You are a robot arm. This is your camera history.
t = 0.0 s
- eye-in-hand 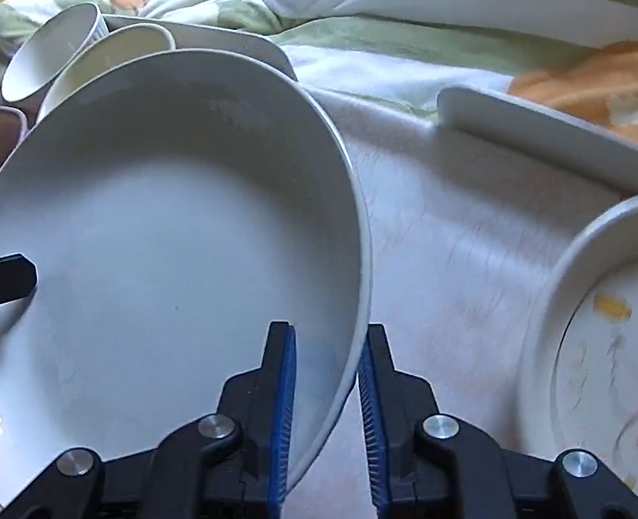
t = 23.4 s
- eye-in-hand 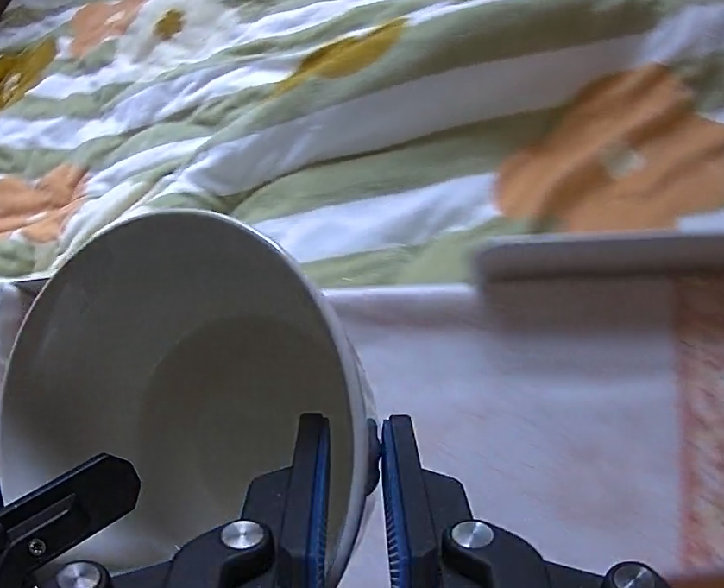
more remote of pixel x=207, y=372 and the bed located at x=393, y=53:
the bed located at x=393, y=53
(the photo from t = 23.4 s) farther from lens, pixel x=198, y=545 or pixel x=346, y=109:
pixel x=346, y=109
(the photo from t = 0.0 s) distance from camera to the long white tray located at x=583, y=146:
0.20 meters
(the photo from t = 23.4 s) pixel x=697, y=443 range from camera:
0.22 meters
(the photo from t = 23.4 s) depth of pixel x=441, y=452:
0.26 meters
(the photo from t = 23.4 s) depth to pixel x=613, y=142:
0.49 meters
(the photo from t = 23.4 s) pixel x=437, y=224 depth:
0.54 meters
